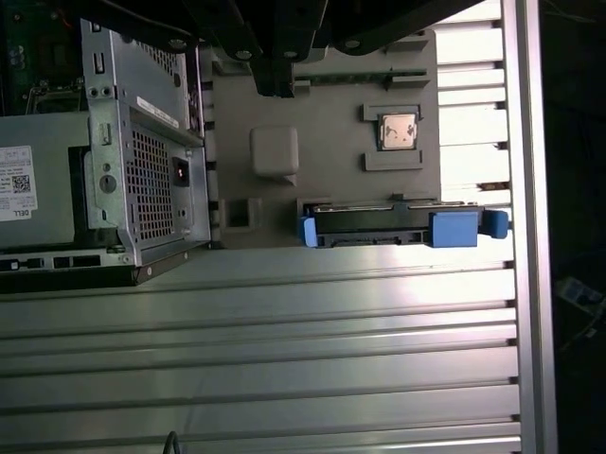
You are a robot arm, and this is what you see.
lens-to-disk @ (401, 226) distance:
8.6 inches
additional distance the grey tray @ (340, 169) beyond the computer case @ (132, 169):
6.0 inches
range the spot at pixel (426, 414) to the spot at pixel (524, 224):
8.6 inches
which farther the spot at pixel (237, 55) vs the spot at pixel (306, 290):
The spot at pixel (306, 290)
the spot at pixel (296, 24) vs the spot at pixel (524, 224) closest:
The spot at pixel (296, 24)
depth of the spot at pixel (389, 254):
14.8 inches
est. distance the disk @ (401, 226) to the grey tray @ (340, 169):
6.2 inches
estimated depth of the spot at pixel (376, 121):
14.2 inches
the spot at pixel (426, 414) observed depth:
15.1 inches
